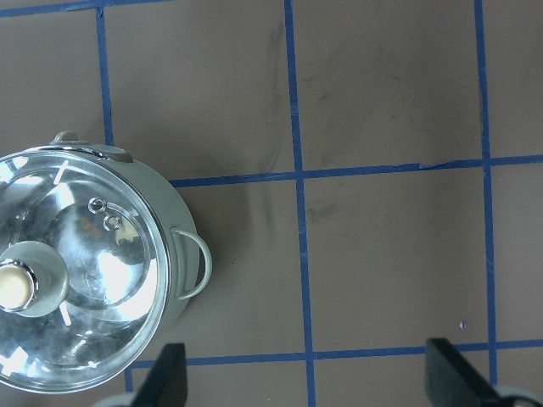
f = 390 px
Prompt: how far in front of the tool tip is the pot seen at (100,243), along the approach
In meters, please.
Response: 0.310 m

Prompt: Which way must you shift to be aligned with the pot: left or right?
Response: Left

